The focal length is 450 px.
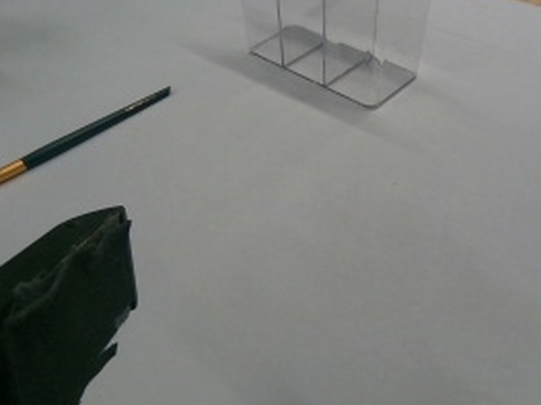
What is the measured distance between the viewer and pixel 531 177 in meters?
0.244

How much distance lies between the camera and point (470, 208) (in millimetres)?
233

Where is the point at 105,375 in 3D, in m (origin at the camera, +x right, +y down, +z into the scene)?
(-0.068, 0.072, 0.193)

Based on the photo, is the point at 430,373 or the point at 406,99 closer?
the point at 430,373

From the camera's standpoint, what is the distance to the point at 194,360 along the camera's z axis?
19.4 cm

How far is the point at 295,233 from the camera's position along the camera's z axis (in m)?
0.235

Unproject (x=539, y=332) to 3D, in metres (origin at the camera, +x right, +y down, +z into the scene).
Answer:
(0.117, 0.056, 0.184)

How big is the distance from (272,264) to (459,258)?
93 millimetres

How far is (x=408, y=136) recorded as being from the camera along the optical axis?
27.7 centimetres

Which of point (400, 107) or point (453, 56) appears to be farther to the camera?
point (453, 56)

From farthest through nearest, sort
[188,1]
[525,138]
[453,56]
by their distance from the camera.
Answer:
[188,1], [453,56], [525,138]

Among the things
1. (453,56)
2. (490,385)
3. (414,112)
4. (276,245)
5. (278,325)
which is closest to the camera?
(490,385)

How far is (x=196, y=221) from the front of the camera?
247mm

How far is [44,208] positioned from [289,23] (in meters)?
0.194

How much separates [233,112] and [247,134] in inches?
1.07

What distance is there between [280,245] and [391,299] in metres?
0.062

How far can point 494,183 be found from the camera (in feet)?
0.799

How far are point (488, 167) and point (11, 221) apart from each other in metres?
0.273

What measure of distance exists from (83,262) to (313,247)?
6.46 inches

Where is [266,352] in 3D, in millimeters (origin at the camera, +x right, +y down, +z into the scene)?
(-1, 64, 192)

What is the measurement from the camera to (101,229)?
7.9 cm

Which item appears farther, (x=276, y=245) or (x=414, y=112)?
(x=414, y=112)

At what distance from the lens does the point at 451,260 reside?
0.214 meters
